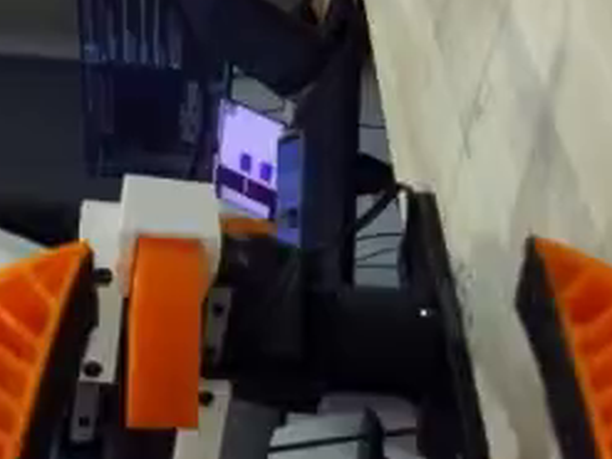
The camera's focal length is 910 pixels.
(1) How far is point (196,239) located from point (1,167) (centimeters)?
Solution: 294.9cm
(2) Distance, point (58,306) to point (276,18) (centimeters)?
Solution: 86.2cm
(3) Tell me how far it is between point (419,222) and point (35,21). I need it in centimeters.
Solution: 309.5cm
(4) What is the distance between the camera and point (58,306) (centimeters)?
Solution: 18.2cm
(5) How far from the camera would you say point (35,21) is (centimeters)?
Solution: 336.1cm
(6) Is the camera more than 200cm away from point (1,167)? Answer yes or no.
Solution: yes
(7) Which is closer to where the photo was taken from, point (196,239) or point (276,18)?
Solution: point (196,239)
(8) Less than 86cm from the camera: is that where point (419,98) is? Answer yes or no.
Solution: yes
